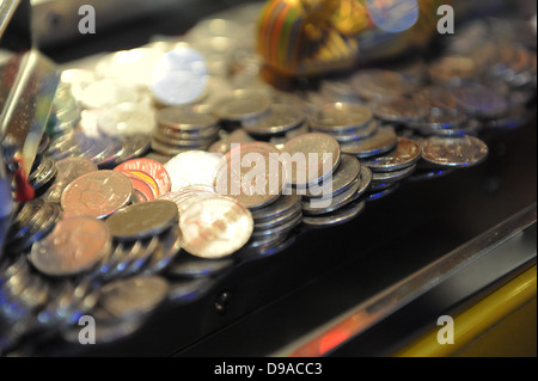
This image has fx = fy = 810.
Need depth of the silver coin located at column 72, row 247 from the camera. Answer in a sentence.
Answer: From the viewpoint of this photo, the silver coin located at column 72, row 247 is 23.8 cm away.
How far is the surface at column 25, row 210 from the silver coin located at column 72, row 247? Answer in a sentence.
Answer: A string stretched from the surface at column 25, row 210 to the silver coin located at column 72, row 247 would measure 2.2 cm.
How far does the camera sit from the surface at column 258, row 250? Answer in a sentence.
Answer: The surface at column 258, row 250 has a depth from the camera of 25.0 cm.
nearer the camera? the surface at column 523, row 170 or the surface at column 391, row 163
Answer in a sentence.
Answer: Depth-wise, of the surface at column 523, row 170 and the surface at column 391, row 163, the nearer is the surface at column 391, row 163.
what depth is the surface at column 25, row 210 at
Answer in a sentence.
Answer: The surface at column 25, row 210 lies at roughly 24.8 cm from the camera.
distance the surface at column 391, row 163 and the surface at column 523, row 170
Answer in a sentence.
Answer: Between the surface at column 391, row 163 and the surface at column 523, row 170, the distance is 8.8 cm.
